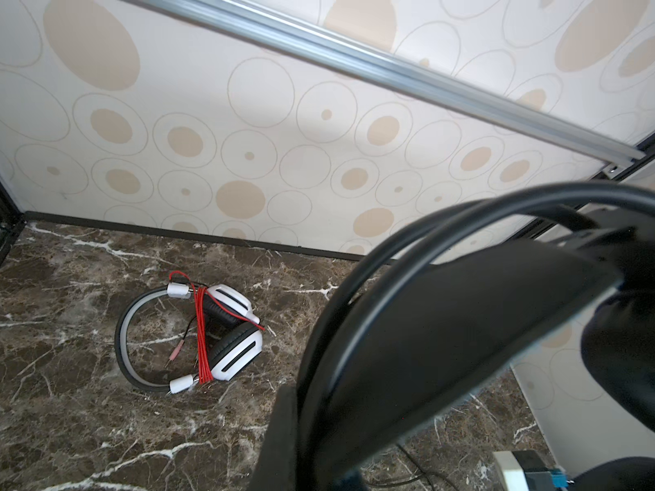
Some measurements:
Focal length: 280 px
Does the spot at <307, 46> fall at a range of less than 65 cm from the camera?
Yes.
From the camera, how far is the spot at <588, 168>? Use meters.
The camera is 0.664 m from the spot at <588, 168>.
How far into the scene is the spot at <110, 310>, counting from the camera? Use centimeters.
Maybe 45.5 cm.
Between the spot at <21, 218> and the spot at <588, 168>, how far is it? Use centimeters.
Roughly 119.4 cm.
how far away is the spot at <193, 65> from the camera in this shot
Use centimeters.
Close to 37.6 cm.
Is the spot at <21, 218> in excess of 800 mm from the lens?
No.
